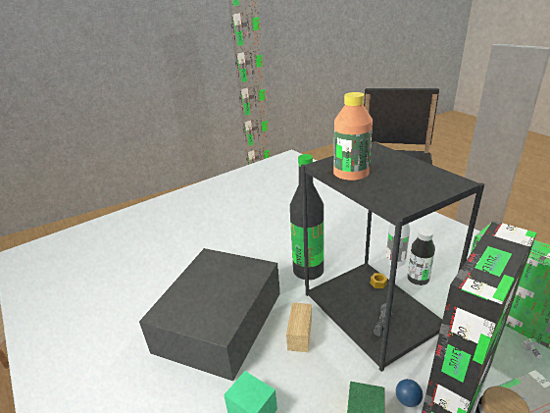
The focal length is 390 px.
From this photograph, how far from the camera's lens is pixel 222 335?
67.6 cm

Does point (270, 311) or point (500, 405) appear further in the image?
point (270, 311)

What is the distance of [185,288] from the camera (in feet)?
2.586

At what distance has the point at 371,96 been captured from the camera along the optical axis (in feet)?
7.857

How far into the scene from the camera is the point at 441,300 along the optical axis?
841 millimetres

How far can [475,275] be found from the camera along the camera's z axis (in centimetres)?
48.3

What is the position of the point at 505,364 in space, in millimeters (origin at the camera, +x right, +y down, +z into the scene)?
(413, 283, 698)

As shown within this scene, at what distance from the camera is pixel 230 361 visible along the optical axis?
0.677 m

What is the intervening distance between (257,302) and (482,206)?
2.078m

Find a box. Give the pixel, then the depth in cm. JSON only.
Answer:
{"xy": [213, 312], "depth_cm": 72.6}

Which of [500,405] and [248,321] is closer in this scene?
[500,405]

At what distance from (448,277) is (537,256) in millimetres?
237

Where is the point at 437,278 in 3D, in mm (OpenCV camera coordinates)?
(377, 166, 903)

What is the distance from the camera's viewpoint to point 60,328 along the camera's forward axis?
84.0 centimetres

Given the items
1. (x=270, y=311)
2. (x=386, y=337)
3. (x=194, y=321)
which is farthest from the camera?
(x=270, y=311)

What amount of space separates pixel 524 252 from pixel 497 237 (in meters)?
0.039

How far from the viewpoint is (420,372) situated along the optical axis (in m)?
0.694

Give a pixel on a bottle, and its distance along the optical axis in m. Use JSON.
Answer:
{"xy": [313, 227], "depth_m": 0.851}

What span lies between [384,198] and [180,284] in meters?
0.453

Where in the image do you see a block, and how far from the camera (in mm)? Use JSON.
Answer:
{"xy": [299, 327], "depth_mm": 742}
